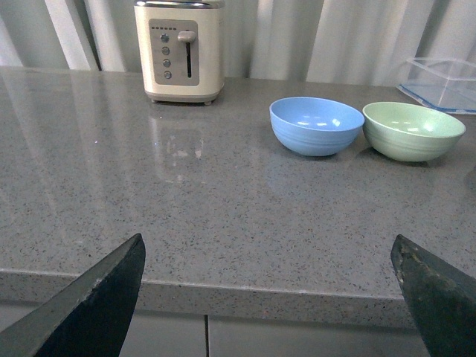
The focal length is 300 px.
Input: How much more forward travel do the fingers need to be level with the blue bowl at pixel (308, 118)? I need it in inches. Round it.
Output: It's 15 in.
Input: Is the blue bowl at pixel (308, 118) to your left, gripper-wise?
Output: no
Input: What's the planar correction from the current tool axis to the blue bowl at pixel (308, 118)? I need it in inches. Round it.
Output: The in-plane displacement from the gripper axis to the blue bowl at pixel (308, 118) amounts to 4 in right and 3 in down.
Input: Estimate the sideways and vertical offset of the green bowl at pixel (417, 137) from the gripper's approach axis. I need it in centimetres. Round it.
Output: It's 22 cm right and 7 cm down in the gripper's frame.
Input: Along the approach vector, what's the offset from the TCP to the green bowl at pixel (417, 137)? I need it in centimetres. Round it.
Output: Something like 27 cm.
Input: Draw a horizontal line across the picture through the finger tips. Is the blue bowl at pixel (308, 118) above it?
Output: Yes.
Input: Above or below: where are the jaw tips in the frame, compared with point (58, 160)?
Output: The jaw tips appear below point (58, 160) in the frame.
